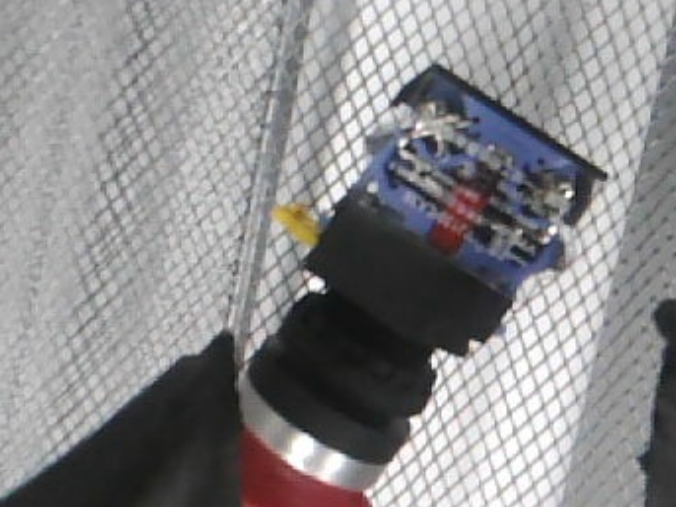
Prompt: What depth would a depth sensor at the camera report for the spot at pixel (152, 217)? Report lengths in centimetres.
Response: 28.4cm

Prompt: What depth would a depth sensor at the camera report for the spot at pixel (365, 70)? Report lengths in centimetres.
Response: 26.8cm

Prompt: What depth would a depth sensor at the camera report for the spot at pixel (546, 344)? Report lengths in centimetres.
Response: 27.3cm

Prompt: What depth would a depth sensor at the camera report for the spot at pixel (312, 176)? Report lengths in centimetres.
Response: 27.7cm

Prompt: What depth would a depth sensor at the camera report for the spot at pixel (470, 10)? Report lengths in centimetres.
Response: 26.1cm

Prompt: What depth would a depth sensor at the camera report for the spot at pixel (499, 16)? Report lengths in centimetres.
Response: 25.9cm

